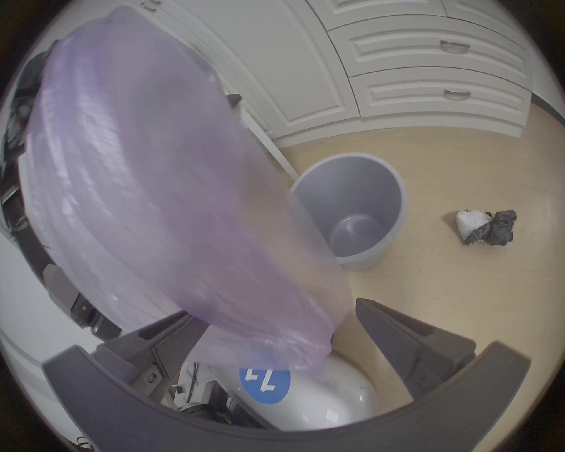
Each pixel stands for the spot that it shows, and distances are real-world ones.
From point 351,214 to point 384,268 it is 18.6 cm.
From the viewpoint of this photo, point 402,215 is 18.4 cm away.
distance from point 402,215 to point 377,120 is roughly 58.8 cm
